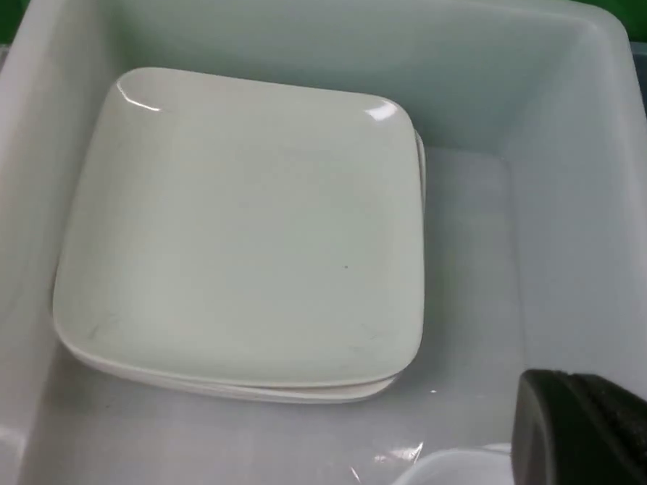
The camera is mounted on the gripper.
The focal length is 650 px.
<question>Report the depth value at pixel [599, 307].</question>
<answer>About 41.5 centimeters.</answer>
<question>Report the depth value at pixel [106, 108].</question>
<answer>About 47.8 centimeters.</answer>
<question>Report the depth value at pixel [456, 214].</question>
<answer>About 55.1 centimeters.</answer>
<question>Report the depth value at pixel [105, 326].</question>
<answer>About 40.5 centimeters.</answer>
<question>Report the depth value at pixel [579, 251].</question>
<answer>About 44.5 centimeters.</answer>
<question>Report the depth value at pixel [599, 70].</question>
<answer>About 46.0 centimeters.</answer>
